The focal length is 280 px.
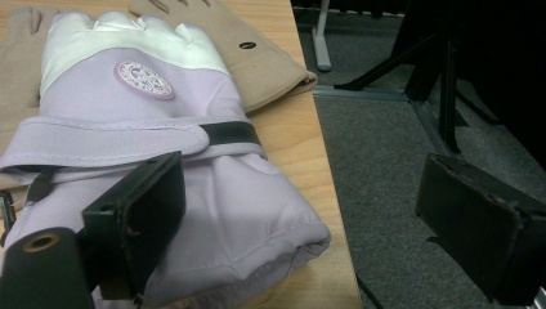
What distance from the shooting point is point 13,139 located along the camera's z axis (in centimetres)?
10.0

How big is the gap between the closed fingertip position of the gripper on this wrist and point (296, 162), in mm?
56

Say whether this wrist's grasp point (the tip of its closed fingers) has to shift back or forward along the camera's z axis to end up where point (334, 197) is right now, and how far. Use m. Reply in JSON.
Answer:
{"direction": "forward", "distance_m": 0.039}

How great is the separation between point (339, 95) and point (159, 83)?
126.0cm

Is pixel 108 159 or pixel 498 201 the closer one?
pixel 498 201

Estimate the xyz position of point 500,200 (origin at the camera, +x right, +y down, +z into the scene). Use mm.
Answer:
(52, 10, 63)

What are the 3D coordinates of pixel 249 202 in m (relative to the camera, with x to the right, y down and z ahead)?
(-0.009, 0.018, 0.109)

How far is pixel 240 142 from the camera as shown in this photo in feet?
0.424

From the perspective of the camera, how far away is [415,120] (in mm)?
1241

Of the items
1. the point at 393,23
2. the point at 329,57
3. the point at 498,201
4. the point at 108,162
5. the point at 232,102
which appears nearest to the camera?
the point at 498,201

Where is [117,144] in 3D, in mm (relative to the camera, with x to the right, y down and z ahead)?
(-62, -4, 112)

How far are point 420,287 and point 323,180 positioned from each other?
767 millimetres

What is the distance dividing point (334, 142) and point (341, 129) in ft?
0.301

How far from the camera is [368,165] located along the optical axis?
3.371 ft

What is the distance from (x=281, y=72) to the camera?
20.9 cm

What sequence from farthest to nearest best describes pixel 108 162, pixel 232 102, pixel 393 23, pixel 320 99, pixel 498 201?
pixel 393 23
pixel 320 99
pixel 232 102
pixel 108 162
pixel 498 201

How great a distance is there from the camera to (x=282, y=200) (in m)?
0.111

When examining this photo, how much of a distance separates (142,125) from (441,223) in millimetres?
118

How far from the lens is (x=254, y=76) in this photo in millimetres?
216

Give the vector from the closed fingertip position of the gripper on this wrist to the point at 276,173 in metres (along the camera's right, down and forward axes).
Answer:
(-0.007, 0.000, 0.011)

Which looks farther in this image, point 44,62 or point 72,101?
point 44,62

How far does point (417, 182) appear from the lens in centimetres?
99.3

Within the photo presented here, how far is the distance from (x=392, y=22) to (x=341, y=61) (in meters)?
0.851

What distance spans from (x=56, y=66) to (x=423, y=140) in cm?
124.4

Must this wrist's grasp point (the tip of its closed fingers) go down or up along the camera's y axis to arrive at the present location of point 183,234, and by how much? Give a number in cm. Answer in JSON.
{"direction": "down", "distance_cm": 2.0}

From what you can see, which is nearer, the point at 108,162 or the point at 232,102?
the point at 108,162

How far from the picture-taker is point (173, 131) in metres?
0.122
